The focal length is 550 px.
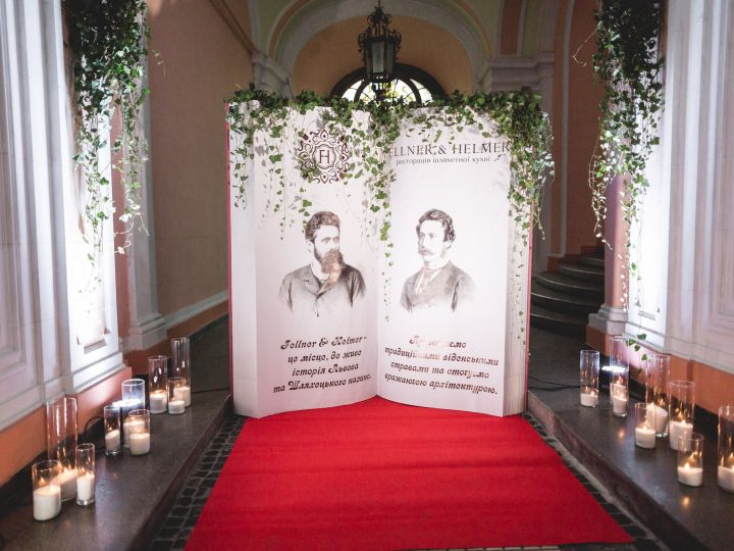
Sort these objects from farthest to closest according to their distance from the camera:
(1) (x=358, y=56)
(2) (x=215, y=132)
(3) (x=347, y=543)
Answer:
1. (1) (x=358, y=56)
2. (2) (x=215, y=132)
3. (3) (x=347, y=543)

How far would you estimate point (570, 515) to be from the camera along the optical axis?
266 cm

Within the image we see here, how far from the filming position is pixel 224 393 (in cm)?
420

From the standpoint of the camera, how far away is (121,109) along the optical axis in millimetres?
3977

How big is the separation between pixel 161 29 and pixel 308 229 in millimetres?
2886

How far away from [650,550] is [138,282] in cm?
407

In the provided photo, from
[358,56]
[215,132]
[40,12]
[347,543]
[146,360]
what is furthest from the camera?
[358,56]

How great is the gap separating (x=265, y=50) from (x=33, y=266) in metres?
7.22

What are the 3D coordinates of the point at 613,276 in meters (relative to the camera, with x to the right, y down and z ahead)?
(2.19, 0.00, 4.82)

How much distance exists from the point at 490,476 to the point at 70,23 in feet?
11.9

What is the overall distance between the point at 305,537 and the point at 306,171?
2.38 m

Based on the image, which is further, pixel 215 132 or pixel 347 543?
pixel 215 132

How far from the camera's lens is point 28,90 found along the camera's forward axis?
2843 mm

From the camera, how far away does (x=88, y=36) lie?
131 inches

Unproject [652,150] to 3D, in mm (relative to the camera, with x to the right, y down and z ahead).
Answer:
(2121, -926, 4012)

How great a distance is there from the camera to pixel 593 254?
26.1 feet

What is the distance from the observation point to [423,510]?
2.72 meters

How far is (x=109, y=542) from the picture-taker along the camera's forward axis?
2.24 metres

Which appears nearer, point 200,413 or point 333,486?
point 333,486

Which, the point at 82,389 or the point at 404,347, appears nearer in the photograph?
the point at 82,389

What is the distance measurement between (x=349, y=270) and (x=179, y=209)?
105 inches

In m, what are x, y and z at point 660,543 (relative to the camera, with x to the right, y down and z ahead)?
(1.32, 1.20, 2.43)

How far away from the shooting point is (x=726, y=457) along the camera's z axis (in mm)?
2567
